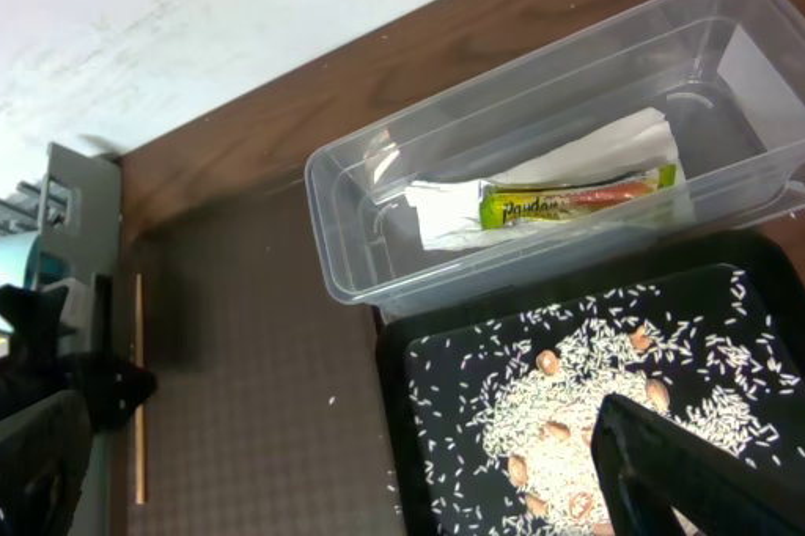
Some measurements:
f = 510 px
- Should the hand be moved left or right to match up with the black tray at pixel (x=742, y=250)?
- right
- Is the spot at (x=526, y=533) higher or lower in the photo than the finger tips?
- lower
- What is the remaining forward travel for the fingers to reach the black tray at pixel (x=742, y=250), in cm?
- 23.6 cm
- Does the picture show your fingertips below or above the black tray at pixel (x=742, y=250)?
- below
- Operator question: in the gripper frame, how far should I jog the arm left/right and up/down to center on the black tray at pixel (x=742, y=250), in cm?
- 27.0 cm right / 6.8 cm down
